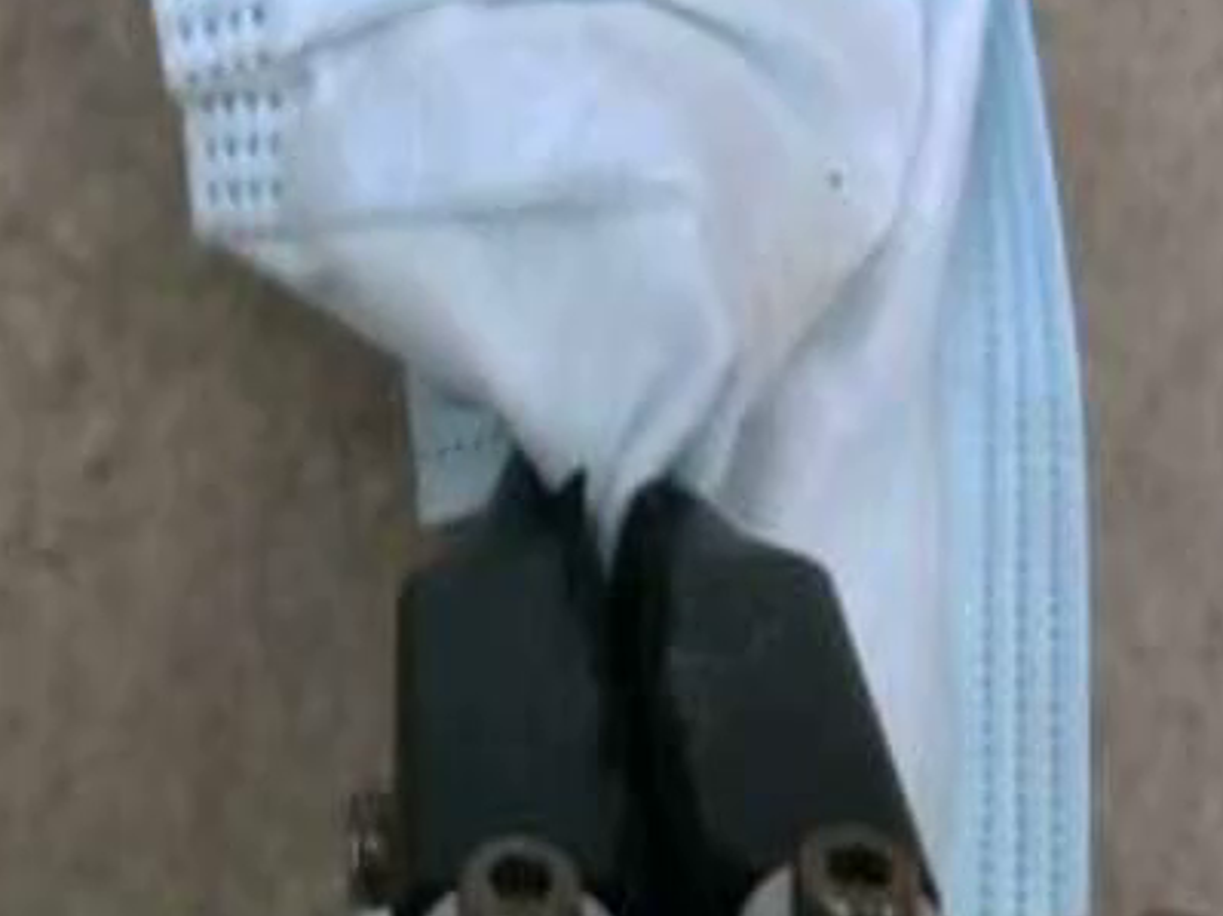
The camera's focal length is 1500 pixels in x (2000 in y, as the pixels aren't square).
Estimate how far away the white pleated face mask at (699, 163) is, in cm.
14.2
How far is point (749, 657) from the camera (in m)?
0.113
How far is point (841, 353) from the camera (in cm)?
13.7
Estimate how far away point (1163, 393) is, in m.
0.152
